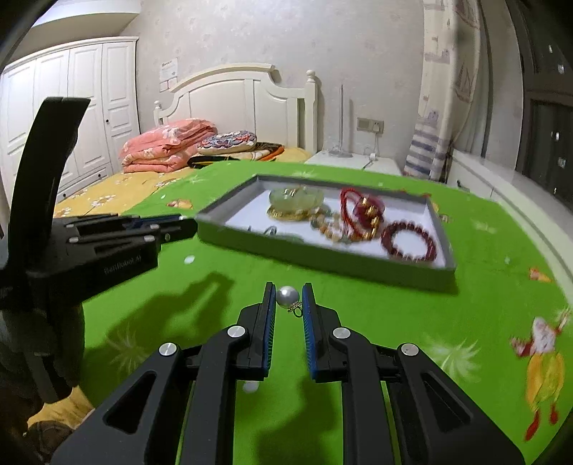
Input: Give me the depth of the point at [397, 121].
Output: 112.6 centimeters.
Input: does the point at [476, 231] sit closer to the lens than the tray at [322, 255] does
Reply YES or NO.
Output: NO.
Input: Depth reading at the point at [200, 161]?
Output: 117.8 centimeters.
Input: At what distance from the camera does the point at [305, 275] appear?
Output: 21.0 centimeters.
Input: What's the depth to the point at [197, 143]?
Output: 134.7 centimeters.
